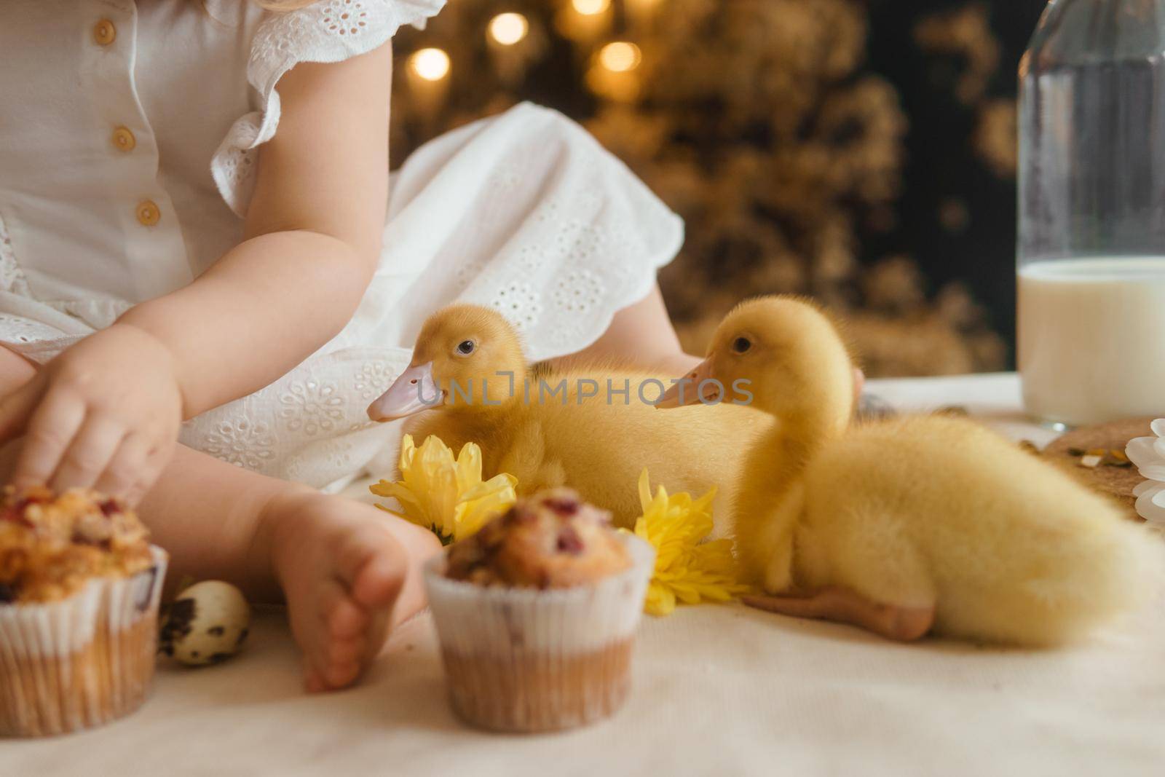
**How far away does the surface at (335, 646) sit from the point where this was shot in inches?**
19.6 inches

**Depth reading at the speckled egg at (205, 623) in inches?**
20.7 inches

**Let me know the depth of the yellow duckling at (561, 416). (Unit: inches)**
24.5 inches

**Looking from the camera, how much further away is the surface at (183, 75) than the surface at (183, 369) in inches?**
7.8 inches

